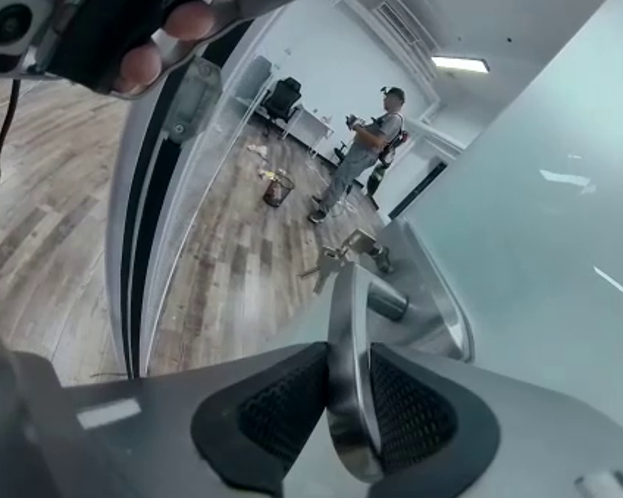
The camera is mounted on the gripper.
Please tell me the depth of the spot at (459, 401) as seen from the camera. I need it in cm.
I'd say 5.2 cm.
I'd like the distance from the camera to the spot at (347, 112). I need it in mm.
Roughly 3824 mm.
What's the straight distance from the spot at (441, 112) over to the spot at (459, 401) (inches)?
It's about 205.7 in.
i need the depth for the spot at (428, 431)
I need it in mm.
I'd estimate 59 mm.
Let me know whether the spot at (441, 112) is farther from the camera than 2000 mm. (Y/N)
Y
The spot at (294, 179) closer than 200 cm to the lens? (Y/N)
N
